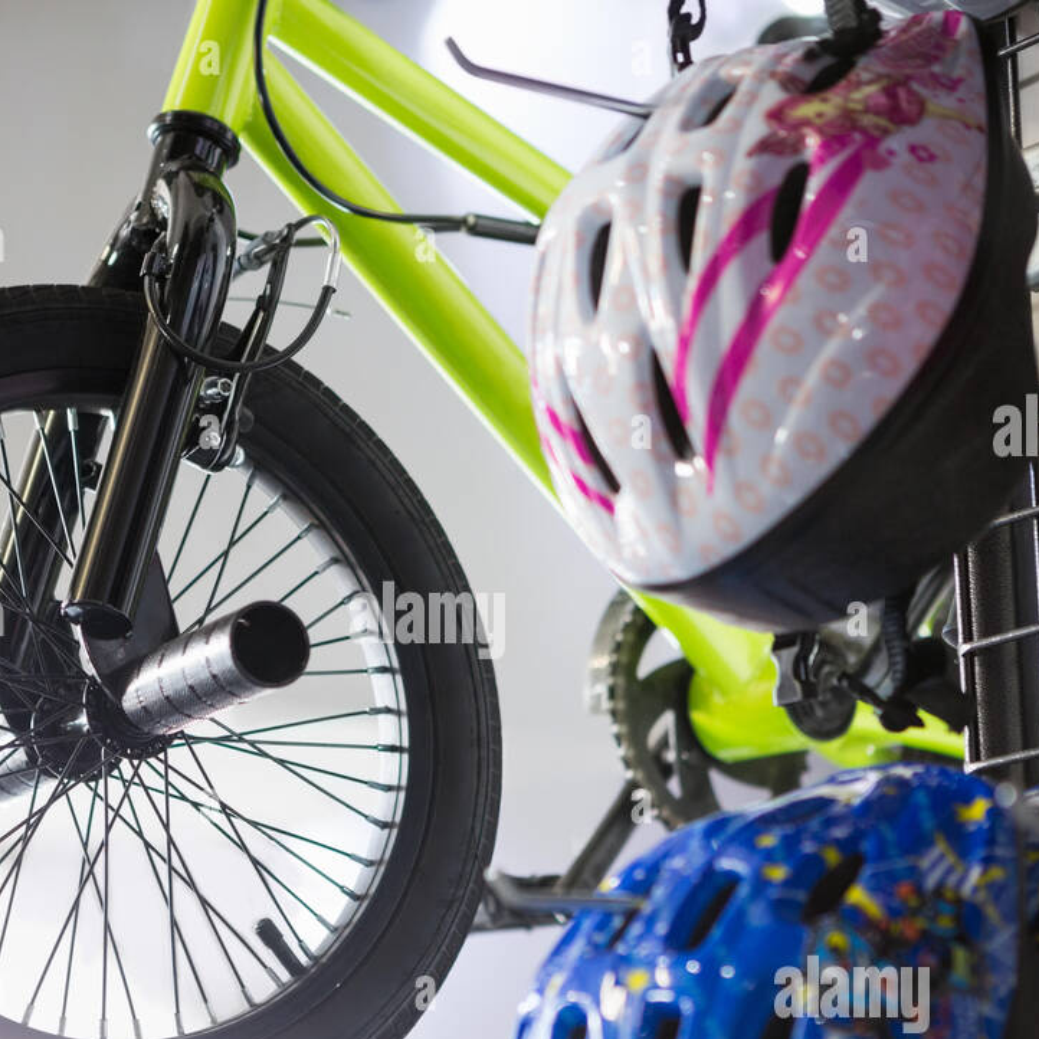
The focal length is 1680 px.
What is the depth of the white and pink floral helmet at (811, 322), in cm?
86.5
